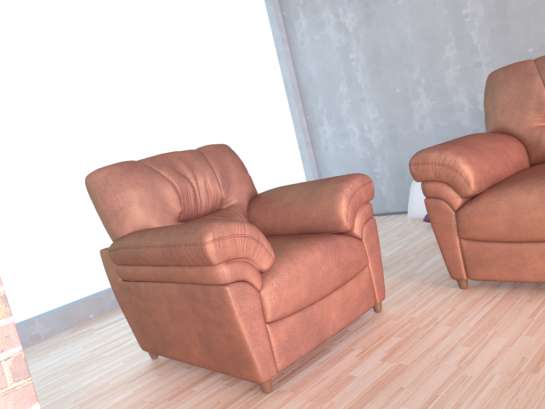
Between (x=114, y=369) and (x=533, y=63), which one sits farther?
(x=533, y=63)

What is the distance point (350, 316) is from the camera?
1915 mm

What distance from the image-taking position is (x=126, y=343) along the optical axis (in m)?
2.50

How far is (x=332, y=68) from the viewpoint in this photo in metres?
4.42

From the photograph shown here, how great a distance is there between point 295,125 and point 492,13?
80.6 inches

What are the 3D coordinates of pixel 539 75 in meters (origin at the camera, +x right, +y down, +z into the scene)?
(1.34, -0.64, 2.36)

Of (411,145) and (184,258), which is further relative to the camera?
(411,145)

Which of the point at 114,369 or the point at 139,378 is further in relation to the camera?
the point at 114,369

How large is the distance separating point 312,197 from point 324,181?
104mm

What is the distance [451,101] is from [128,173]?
268 cm

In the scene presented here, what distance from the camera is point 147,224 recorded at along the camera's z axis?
6.68 ft

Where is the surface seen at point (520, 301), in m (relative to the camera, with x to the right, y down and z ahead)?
(0.98, 0.38, 1.86)

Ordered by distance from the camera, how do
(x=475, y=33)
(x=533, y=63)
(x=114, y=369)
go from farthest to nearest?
(x=475, y=33) → (x=533, y=63) → (x=114, y=369)

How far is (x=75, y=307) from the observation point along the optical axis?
10.3 ft

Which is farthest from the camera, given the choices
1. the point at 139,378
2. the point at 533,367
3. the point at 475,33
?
the point at 475,33

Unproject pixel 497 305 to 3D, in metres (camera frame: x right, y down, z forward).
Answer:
(0.89, 0.40, 1.88)

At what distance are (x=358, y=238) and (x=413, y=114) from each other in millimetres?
2282

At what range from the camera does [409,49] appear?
384 centimetres

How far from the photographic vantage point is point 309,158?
15.7ft

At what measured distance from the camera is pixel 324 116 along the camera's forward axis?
15.2 feet

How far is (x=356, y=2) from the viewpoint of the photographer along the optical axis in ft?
13.4

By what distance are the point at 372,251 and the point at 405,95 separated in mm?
2313

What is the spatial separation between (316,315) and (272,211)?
628mm
